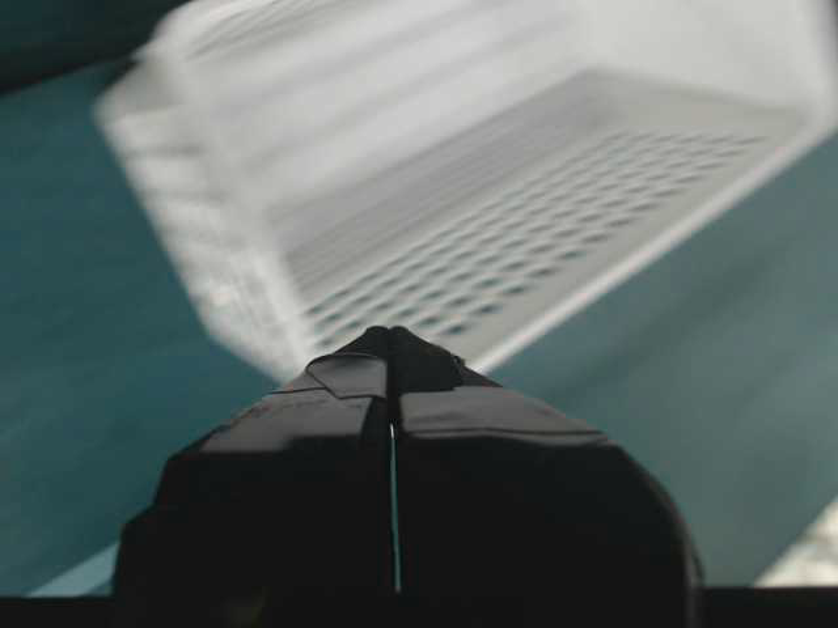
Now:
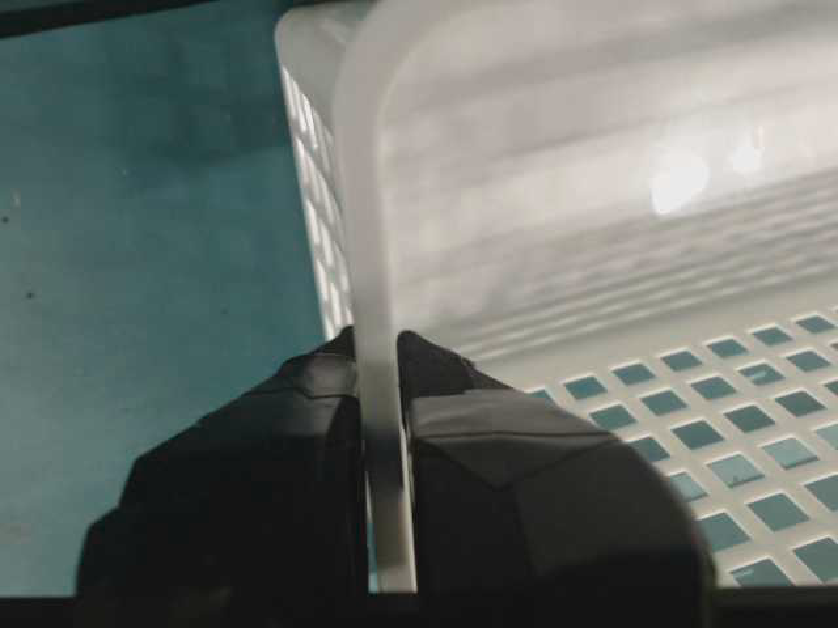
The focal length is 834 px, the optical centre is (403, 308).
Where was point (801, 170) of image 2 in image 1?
[461, 126]
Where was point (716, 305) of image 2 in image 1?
[436, 218]
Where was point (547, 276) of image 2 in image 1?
[323, 221]
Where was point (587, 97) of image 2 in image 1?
[312, 100]
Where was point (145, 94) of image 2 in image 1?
[38, 143]
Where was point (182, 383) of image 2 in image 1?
[99, 337]
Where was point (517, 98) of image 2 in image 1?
[270, 107]
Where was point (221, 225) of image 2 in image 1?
[103, 221]
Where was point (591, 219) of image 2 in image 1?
[339, 178]
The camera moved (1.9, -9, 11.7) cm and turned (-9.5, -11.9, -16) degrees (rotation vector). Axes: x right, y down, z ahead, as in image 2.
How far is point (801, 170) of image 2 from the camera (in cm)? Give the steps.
Same point in image 1: (461, 126)
Lens distortion: small
With the camera's turn undone = (461, 126) rotated by (9.5, 11.9, 16) degrees = (720, 15)
Disparity in y = 15 − 170 = -155 px
Pixels from centre = 15 − 308 = -293 px
Depth = (focal length × move down − pixels from centre × move ahead) ÷ disparity = (834 × (-9) − (-293) × 11.7) ÷ (-155) = (-7506 − (-3428.1)) ÷ (-155) = -4077.9 ÷ (-155) = 26.3 cm
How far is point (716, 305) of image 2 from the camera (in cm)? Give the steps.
Same point in image 1: (436, 218)
Lens distortion: small
With the camera's turn undone = (436, 218) rotated by (9.5, 11.9, 16) degrees = (661, 109)
Disparity in y = 109 − 305 = -196 px
Pixels from centre = 109 − 308 = -199 px
Depth = (focal length × move down − pixels from centre × move ahead) ÷ disparity = (834 × (-9) − (-199) × 11.7) ÷ (-196) = (-7506 − (-2328.3)) ÷ (-196) = -5177.7 ÷ (-196) = 26.4 cm
